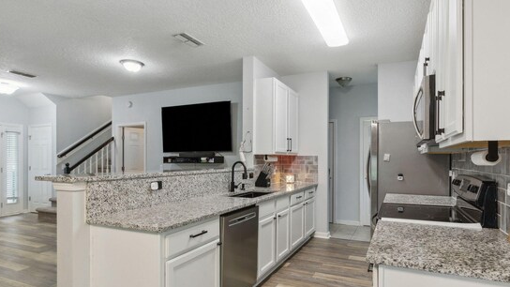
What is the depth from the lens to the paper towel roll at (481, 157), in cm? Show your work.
Opposite edges: (470, 158), (501, 158)
Real size across the view ≈ 14.9 cm
Size in the image = 501 − 470 = 31 px
Focal length ≈ 290 px
Distance = focal length × real size / size in the image = 290 × 14.9 / 31 = 139.4 cm
